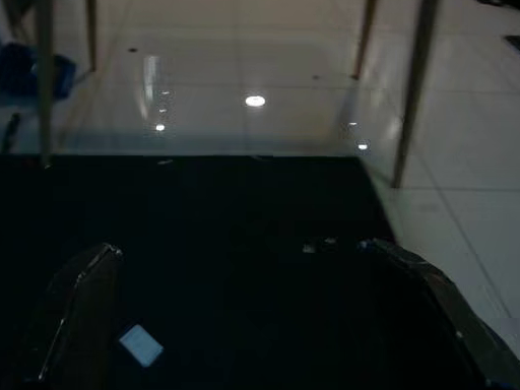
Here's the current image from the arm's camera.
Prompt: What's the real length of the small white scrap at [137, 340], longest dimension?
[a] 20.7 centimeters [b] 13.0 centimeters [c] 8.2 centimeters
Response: c

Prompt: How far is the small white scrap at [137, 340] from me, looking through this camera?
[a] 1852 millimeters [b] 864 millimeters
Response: b

